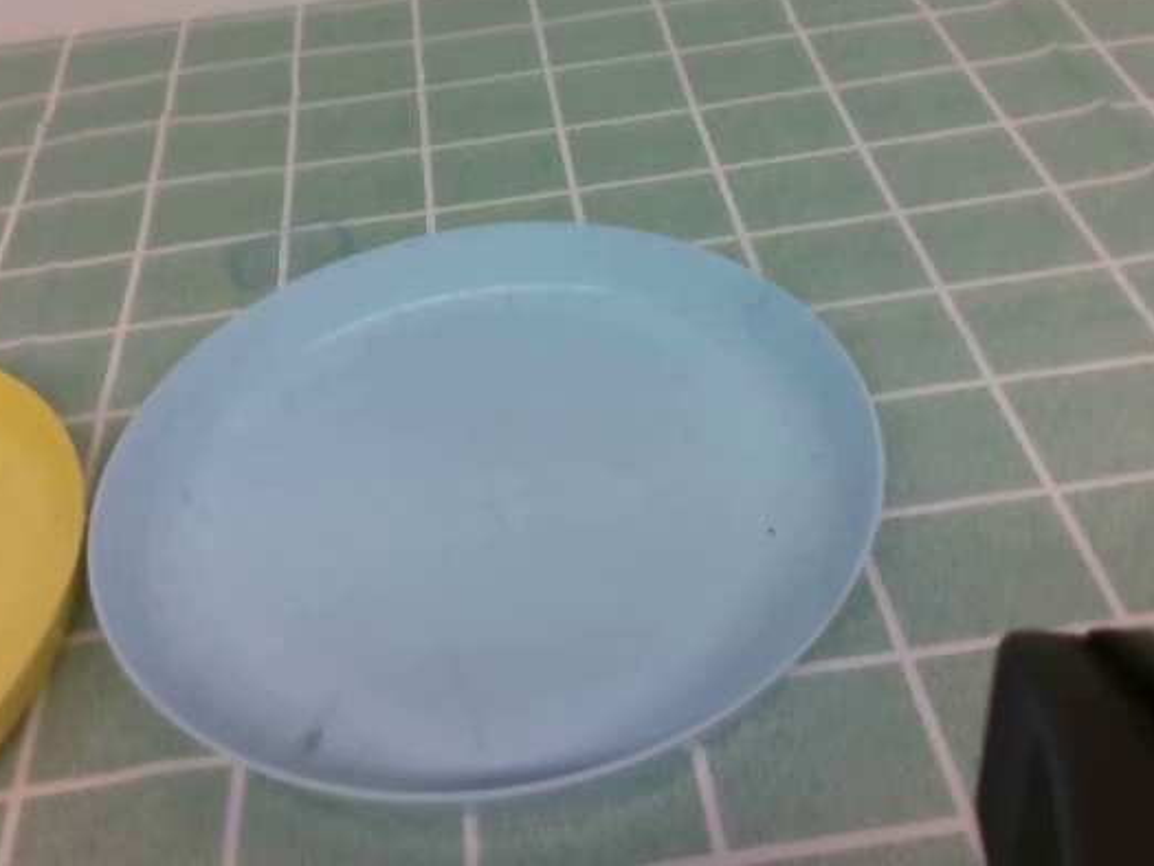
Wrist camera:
**Question:** What's the actual width across the light blue plate? In mm, please.
**Answer:** About 189 mm, judging by the image.

